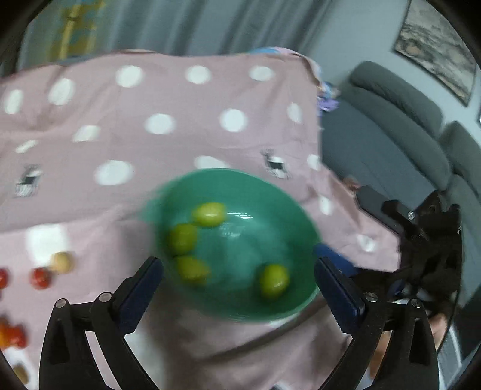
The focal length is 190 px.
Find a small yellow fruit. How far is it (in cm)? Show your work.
Pixel: (211, 214)
Opposite edges: (192, 214), (226, 214)
Size in pixels = 226 - 192 = 34 px
True size ≈ 5.0 cm
Depth = focal length · true size / size in pixels = 190 · 5.0 / 34 = 27.9 cm
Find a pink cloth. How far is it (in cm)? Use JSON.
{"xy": [92, 134], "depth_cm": 31.3}
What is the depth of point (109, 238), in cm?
17.7
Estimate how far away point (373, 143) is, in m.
0.56
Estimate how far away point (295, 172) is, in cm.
52.1
